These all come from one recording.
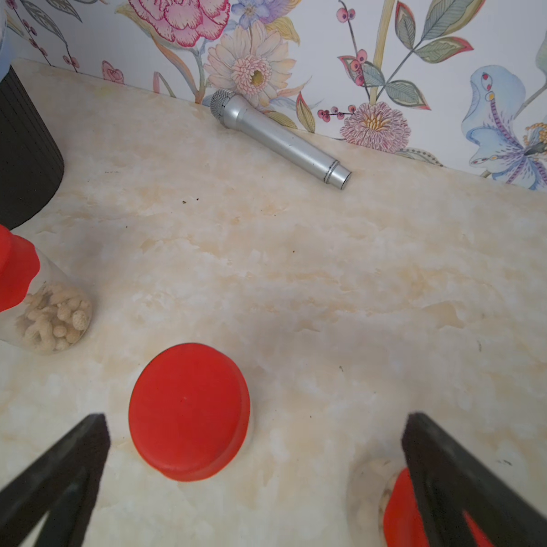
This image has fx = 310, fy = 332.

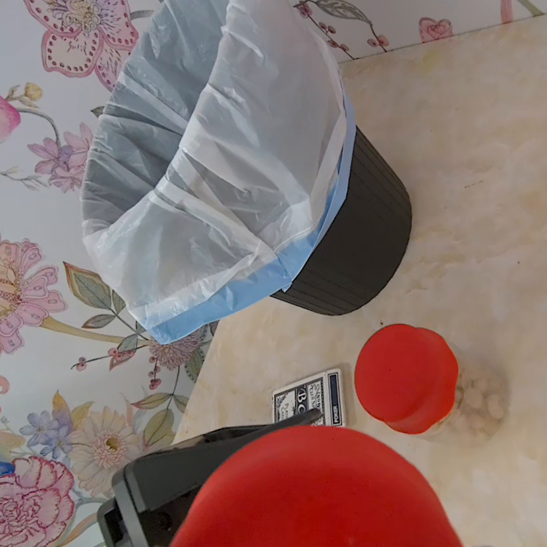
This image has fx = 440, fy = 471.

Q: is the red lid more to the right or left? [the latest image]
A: right
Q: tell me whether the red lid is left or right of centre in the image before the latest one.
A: left
